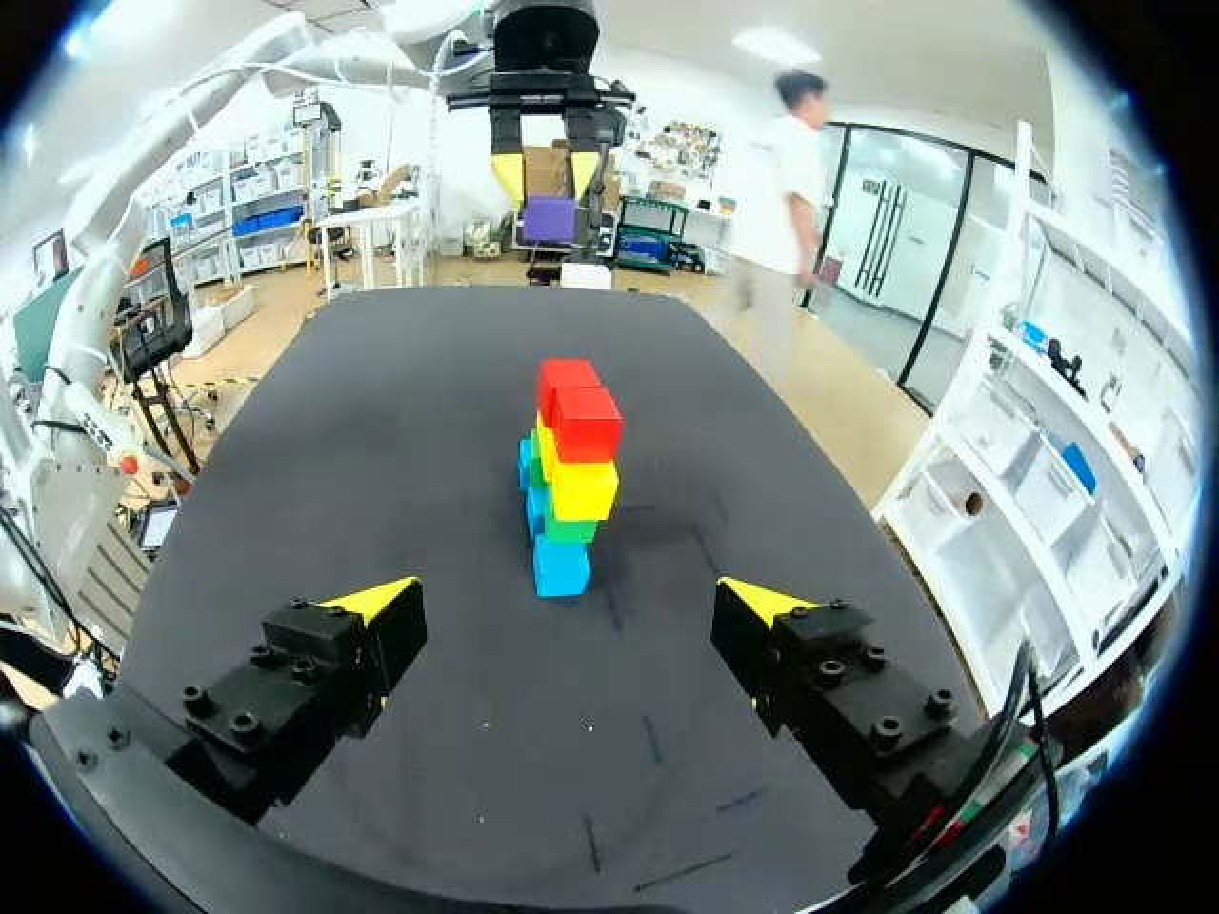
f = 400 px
Planning a pinch grasp: is the blue cube seen at (560, 562) narrower than the 2 inches finger gap?
A. Yes B. No
Answer: A. Yes
Could you estimate how far the placed red cube seen at (560, 372) is from the camera?
A. 14.0 inches B. 9.2 inches C. 6.0 inches
Answer: B. 9.2 inches
What's the distance between the blue cube seen at (560, 562) and the placed red cube seen at (560, 372)?
A. 2.5 inches B. 14.6 inches C. 8.1 inches D. 4.5 inches
Answer: D. 4.5 inches
